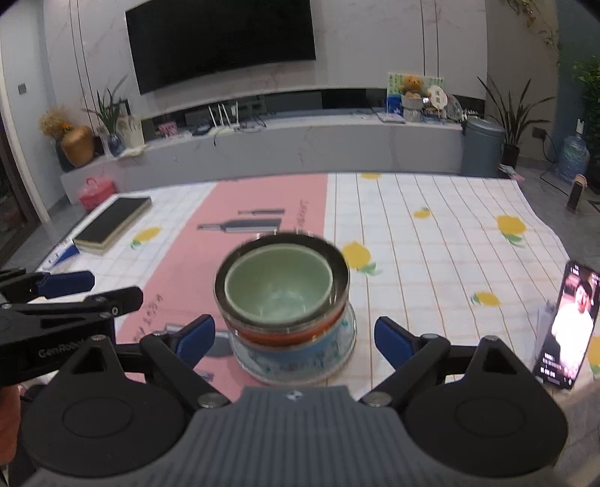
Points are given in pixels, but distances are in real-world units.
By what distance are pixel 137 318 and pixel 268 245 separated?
0.26m

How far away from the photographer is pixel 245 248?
0.29 meters

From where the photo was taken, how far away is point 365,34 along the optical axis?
129.5 cm

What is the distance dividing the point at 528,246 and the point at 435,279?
0.26m

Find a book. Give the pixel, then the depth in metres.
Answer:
[113, 223], 0.596 metres

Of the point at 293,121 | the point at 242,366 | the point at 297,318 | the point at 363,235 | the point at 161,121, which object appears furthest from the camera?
the point at 161,121

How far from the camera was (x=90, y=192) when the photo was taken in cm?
168.6

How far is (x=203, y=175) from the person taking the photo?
1.75 m

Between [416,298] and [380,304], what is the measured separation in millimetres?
54

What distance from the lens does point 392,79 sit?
145.2cm

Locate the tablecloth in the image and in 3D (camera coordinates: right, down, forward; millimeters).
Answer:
(431, 240), at (242, -23, 460)

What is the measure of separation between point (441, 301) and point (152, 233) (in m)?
0.58

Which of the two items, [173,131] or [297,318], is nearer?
[297,318]

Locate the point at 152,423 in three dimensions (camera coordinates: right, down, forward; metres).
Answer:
(-0.029, 0.035, 0.044)

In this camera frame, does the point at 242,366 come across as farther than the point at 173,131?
No

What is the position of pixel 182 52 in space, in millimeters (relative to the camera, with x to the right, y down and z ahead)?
(-722, -1278, 1351)

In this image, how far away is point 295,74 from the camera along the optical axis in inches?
60.06

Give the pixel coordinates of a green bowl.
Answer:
(279, 289)

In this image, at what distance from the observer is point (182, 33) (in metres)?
1.26

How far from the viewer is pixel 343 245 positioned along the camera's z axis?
47.5cm
